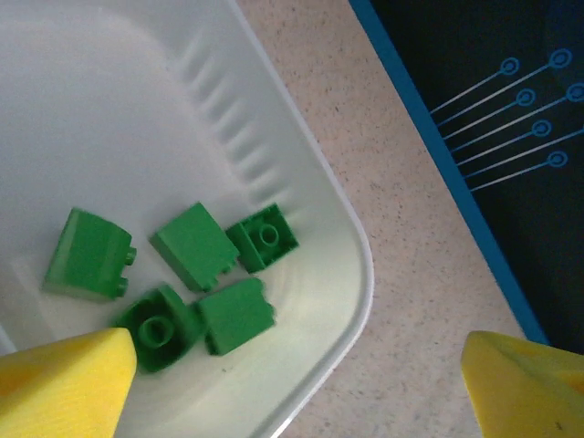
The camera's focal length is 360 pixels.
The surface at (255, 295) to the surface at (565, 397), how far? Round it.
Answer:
16 cm.
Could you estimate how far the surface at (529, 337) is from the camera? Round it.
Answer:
42 cm.
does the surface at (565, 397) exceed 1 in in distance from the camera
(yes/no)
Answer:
Yes.
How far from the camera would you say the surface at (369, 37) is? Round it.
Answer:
40 cm.
